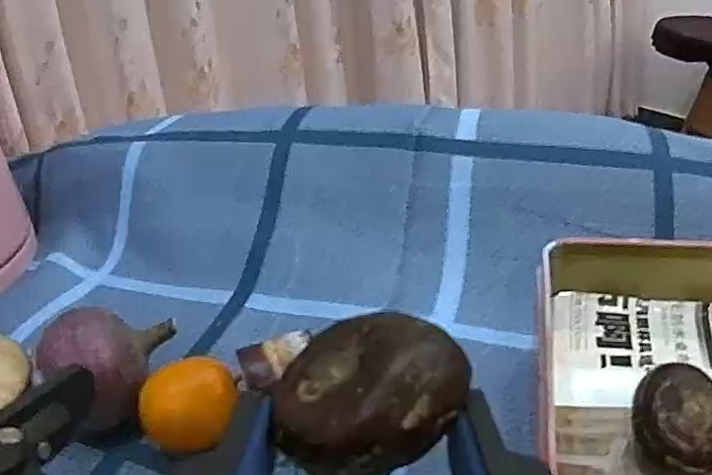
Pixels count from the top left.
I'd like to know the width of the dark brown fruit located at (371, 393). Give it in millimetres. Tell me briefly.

The physical width of the dark brown fruit located at (371, 393) comes out to 30 mm.

